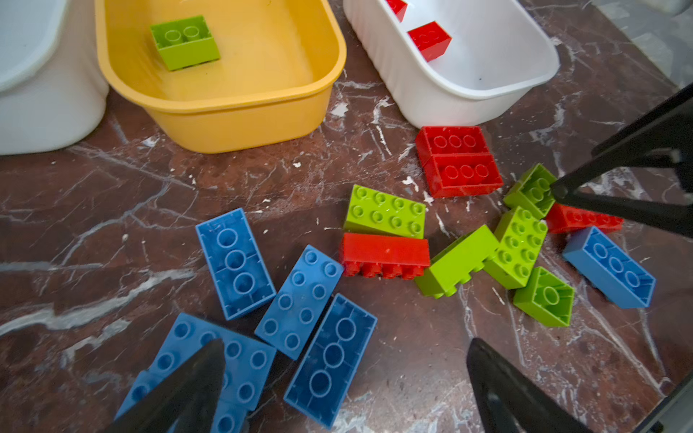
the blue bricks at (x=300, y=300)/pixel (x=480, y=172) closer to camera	The blue bricks at (x=300, y=300).
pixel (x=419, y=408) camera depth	17.0 cm.
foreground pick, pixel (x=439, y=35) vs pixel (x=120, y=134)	Pixel (x=120, y=134).
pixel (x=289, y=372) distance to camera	16.4 cm.
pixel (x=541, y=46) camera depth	25.0 cm.
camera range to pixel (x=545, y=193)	24.0 cm.
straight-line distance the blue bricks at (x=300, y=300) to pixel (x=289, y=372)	4.6 cm.
